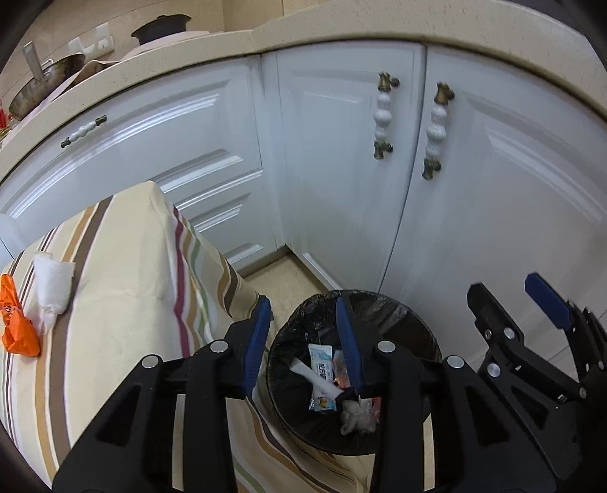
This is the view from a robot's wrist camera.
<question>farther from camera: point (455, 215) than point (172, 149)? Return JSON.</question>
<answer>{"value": false}</answer>
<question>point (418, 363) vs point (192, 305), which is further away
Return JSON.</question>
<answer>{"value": "point (192, 305)"}</answer>
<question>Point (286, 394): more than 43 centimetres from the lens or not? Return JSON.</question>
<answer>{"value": false}</answer>
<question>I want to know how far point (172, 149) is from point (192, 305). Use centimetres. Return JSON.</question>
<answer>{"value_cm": 40.5}</answer>
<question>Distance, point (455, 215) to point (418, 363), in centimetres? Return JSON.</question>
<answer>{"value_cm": 25.5}</answer>
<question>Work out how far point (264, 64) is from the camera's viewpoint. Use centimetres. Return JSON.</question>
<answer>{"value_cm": 41.7}</answer>
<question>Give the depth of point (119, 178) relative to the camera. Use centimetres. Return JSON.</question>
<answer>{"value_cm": 38.0}</answer>
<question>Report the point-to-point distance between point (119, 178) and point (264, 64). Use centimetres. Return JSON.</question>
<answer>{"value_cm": 41.7}</answer>
